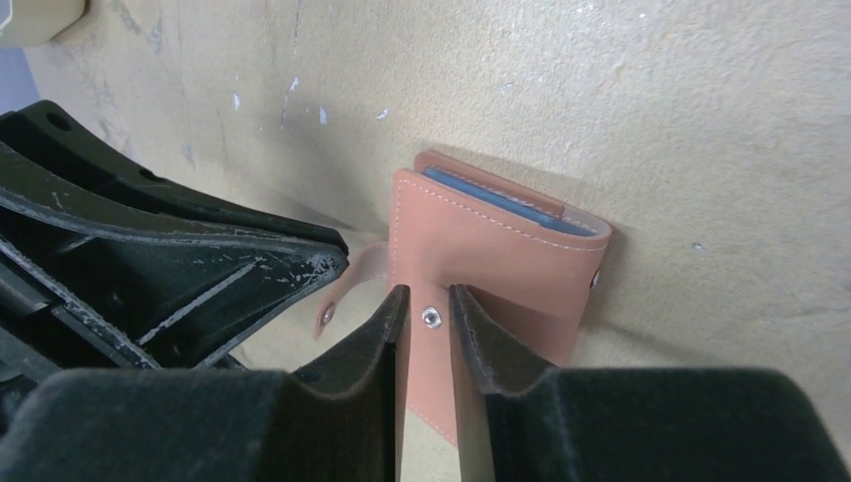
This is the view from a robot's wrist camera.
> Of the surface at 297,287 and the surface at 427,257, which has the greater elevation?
surface at 297,287
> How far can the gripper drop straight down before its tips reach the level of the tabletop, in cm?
2.6
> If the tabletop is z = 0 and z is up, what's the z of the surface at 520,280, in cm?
1.6
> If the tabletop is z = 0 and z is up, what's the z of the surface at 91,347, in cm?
10.5
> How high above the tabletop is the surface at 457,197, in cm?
1.5
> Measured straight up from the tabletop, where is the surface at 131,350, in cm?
9.7
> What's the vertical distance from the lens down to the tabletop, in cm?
12.6
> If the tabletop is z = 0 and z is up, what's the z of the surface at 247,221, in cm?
4.6
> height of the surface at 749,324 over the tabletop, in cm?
0.0
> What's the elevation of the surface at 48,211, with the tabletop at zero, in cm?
10.3
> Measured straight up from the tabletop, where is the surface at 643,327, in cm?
0.0
